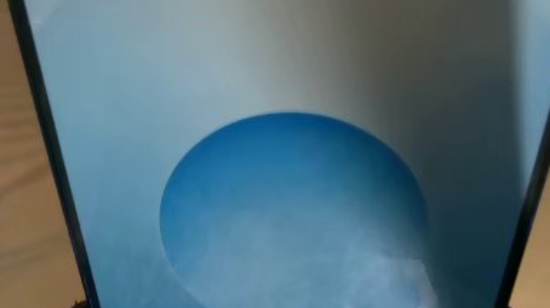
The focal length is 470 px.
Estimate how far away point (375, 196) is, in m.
0.072
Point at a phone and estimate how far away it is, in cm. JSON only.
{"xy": [303, 63], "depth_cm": 6.4}
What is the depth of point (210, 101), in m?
0.067
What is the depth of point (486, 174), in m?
0.070
